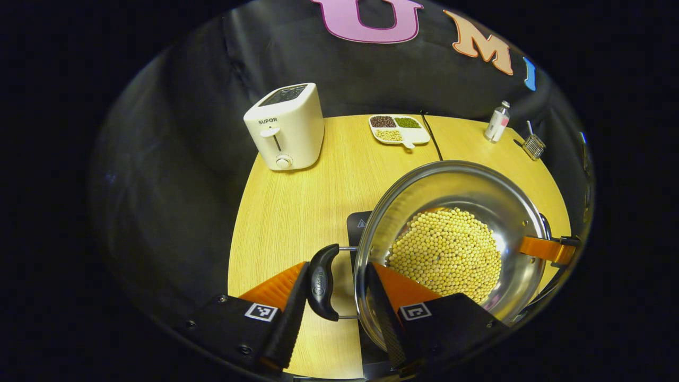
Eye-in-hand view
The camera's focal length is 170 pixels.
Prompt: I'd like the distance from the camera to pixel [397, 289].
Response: Depth: 87 millimetres.

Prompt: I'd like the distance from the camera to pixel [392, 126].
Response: Depth: 413 millimetres.

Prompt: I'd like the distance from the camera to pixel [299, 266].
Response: Depth: 126 millimetres.

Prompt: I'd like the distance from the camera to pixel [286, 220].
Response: Depth: 286 millimetres.

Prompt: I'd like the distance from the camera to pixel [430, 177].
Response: Depth: 153 millimetres.

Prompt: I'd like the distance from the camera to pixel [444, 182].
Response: Depth: 165 millimetres.

